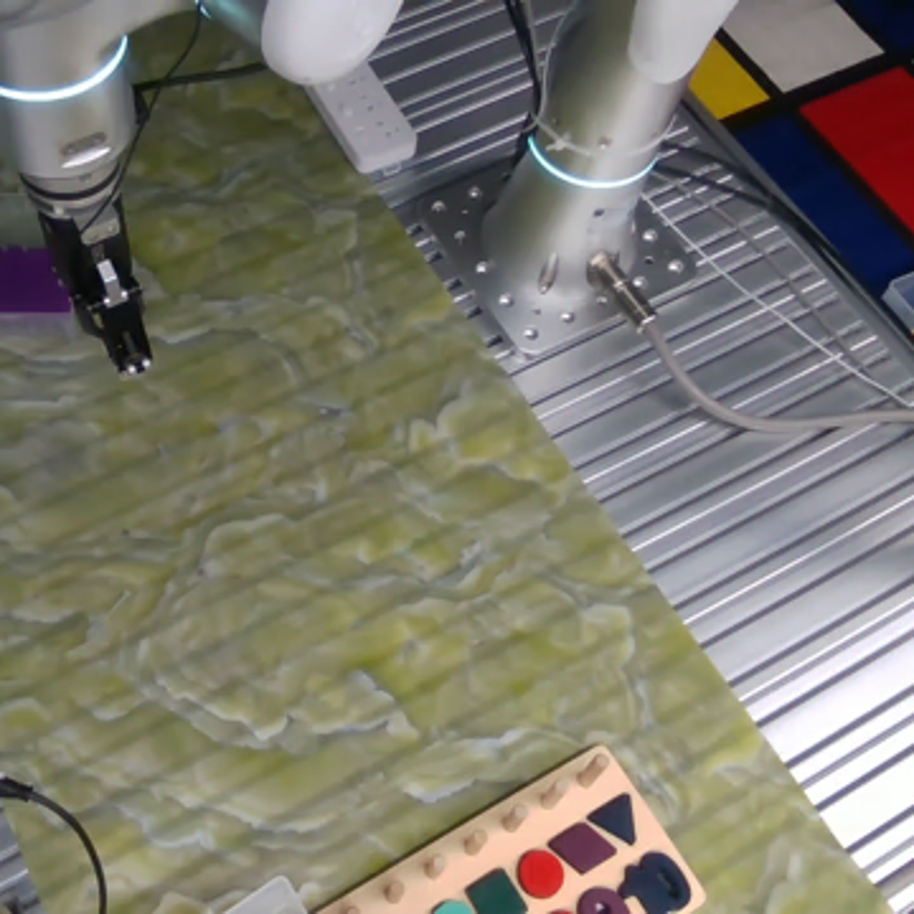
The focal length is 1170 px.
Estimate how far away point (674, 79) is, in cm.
97.8
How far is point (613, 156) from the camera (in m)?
1.04
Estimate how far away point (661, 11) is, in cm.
88.4
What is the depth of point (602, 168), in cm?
106.0
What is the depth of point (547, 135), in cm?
106.6
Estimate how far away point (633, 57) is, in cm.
94.2
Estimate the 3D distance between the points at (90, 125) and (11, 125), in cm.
4.7
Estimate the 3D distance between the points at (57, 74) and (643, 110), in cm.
55.0
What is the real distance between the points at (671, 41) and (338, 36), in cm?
40.8
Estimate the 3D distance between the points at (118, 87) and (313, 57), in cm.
14.5
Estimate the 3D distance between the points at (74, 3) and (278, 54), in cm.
11.3
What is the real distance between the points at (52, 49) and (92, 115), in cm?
6.2
